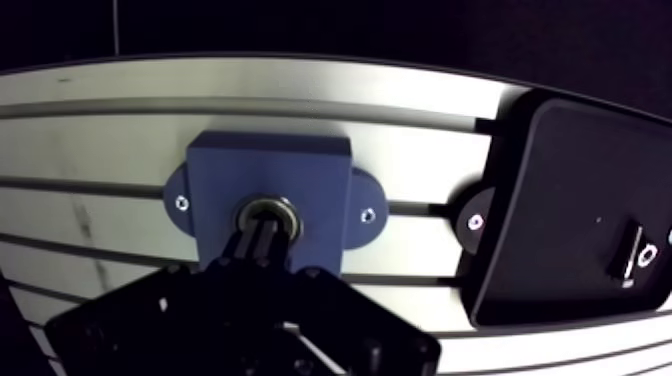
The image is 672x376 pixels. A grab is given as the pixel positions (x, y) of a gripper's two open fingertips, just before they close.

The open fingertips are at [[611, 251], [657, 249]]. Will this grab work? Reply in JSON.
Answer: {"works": true}

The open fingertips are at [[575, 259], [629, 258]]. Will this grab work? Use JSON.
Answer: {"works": false, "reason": "finger_hits_object"}

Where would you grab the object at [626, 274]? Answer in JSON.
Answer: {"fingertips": [[607, 261], [657, 243]]}

